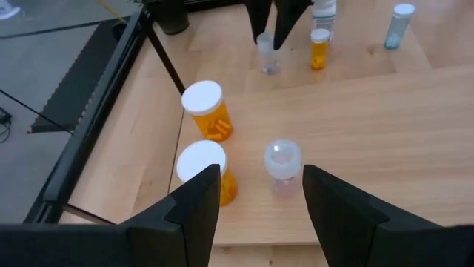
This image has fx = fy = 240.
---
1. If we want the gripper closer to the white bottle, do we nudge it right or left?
right
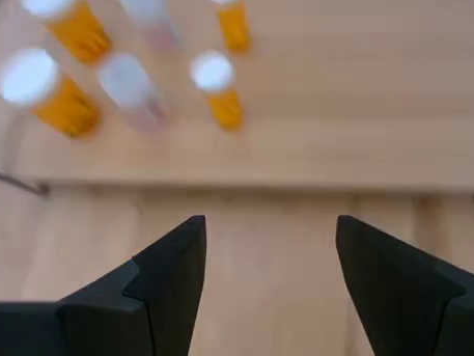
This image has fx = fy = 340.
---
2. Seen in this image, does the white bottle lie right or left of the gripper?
left
